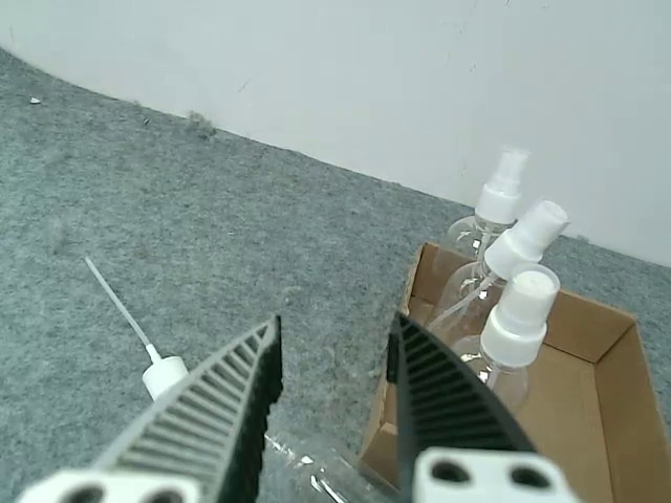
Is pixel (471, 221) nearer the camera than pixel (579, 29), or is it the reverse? pixel (471, 221)
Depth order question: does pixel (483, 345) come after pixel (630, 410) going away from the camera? no
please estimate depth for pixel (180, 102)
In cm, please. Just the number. 47.0
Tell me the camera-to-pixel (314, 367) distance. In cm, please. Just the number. 29.9
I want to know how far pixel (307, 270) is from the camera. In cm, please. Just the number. 36.0
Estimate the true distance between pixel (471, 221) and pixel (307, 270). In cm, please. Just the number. 13.1
